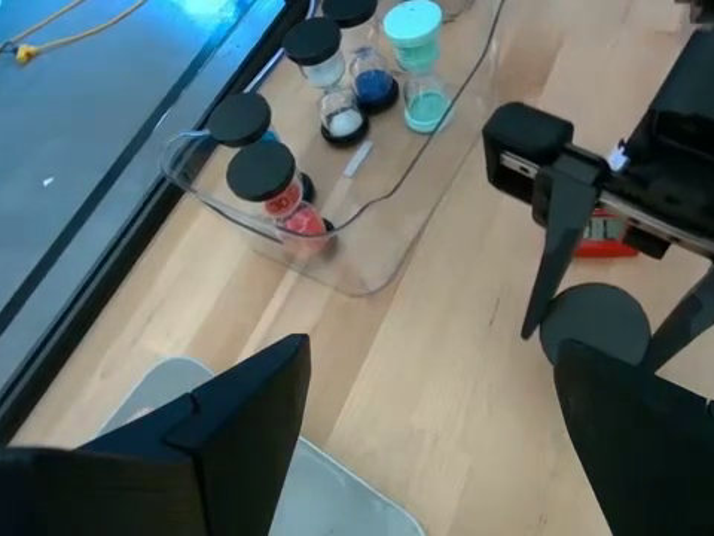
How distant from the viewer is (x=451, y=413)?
1.031 ft

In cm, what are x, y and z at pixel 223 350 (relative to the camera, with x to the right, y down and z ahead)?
(-10.3, 6.5, 38.1)

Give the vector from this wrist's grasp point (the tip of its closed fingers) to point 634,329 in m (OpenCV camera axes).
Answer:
(0.106, 0.007, 0.096)

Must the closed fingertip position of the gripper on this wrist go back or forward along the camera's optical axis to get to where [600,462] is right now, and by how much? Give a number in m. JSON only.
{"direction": "back", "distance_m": 0.025}

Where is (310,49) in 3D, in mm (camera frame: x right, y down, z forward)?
(-35, -164, 367)

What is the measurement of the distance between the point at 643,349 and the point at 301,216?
0.244 meters

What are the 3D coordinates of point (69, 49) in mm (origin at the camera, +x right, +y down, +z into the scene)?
(-1355, -1028, 2344)

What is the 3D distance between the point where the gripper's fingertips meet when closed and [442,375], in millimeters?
229

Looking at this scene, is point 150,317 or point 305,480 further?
point 150,317

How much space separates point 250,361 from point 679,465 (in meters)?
0.071

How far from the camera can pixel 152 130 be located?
192.8 cm

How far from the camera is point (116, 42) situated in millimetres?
2282

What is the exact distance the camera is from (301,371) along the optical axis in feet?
0.328

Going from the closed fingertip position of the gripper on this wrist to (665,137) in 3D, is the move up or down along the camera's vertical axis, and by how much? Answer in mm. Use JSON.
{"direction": "up", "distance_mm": 76}

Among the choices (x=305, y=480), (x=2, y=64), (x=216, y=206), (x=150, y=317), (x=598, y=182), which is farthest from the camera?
(x=2, y=64)

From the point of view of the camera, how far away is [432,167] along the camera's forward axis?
416 mm

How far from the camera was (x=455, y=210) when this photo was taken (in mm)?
389

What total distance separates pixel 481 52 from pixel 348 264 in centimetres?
25.7

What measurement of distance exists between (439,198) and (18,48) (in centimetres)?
286.5

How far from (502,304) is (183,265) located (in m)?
0.273

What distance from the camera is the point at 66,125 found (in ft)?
6.796

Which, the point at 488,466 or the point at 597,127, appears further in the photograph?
the point at 597,127

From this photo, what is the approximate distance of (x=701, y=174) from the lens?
0.201 meters

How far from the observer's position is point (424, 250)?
1.239 feet

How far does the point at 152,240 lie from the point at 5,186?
1.955 metres

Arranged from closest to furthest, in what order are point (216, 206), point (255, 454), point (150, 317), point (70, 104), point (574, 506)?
point (255, 454) < point (574, 506) < point (150, 317) < point (216, 206) < point (70, 104)

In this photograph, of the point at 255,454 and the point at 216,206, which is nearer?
the point at 255,454
